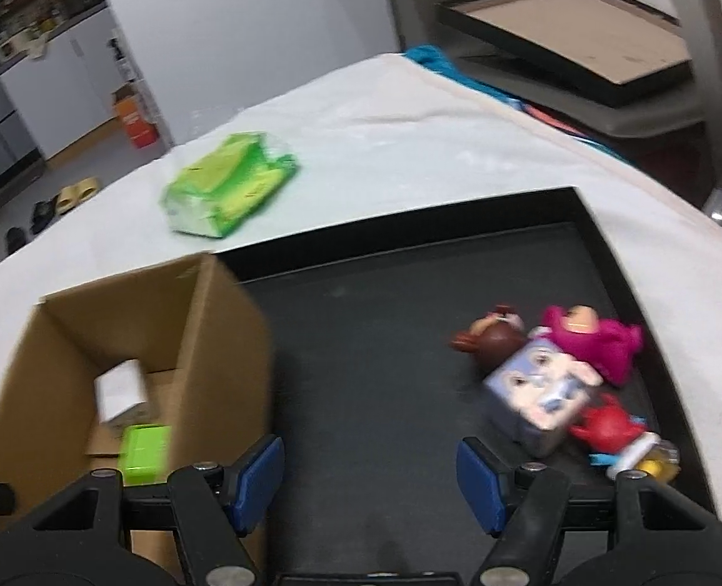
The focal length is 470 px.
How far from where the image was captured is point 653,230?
0.30 m

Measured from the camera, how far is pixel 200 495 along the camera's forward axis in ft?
0.26

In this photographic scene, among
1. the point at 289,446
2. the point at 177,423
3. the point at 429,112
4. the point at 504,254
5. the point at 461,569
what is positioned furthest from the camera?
the point at 429,112

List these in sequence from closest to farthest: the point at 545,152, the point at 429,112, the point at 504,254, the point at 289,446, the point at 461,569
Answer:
the point at 461,569
the point at 289,446
the point at 504,254
the point at 545,152
the point at 429,112

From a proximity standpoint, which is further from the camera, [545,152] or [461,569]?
[545,152]

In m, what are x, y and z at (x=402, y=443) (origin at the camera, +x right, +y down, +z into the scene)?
(0.024, 0.085, 0.253)

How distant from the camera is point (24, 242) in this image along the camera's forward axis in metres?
1.67

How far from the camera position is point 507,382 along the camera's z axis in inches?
8.77

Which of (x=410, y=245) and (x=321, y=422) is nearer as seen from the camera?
(x=321, y=422)

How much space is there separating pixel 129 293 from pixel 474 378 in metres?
0.22

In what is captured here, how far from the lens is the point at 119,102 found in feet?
5.91

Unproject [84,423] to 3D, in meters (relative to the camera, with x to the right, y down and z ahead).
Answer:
(-0.203, 0.091, 0.287)

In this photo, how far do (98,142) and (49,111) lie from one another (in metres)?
0.38

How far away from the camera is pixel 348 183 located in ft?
1.50

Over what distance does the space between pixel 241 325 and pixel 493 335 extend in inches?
5.50

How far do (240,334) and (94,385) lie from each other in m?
0.16

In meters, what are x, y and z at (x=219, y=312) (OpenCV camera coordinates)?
(-0.073, 0.009, 0.233)

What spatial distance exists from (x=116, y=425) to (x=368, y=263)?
0.22 metres

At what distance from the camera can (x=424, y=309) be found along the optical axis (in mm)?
313

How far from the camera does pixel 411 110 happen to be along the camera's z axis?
53.0 centimetres

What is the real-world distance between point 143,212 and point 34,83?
2306mm

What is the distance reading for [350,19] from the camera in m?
1.48

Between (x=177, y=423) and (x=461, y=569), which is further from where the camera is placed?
(x=461, y=569)
